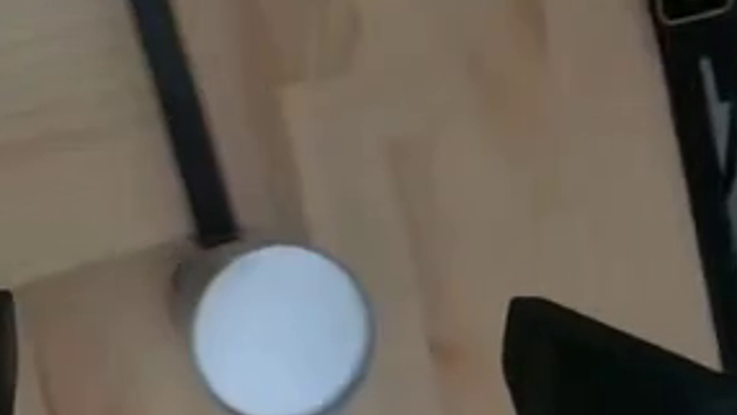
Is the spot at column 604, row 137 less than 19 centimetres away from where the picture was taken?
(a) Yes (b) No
(b)
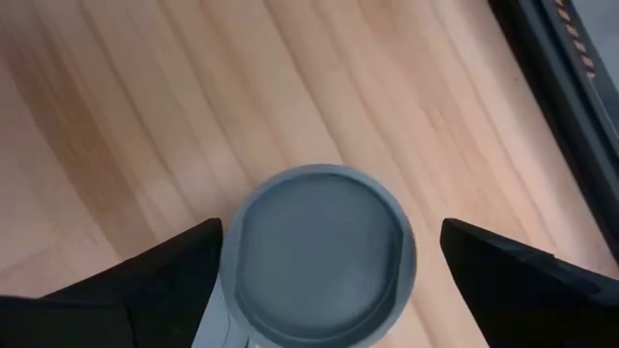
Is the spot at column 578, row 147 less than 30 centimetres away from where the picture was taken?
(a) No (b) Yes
(b)
